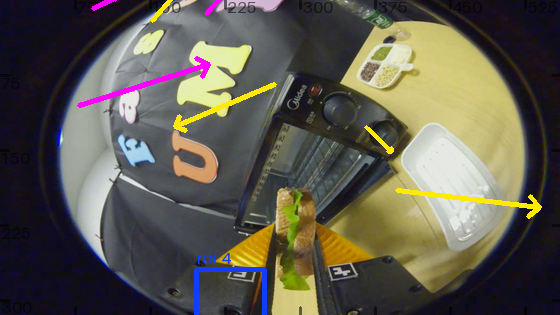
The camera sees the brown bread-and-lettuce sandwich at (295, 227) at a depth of 4.3 in.
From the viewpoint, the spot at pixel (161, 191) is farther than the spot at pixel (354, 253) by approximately 32.7 in.
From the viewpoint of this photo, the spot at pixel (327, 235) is 4.1 in away.
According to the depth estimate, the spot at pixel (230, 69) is 20.8 in from the camera.
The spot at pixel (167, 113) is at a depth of 24.9 in.
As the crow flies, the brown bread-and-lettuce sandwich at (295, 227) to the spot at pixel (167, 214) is 40.6 in.
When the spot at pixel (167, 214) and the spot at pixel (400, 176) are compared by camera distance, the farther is the spot at pixel (167, 214).
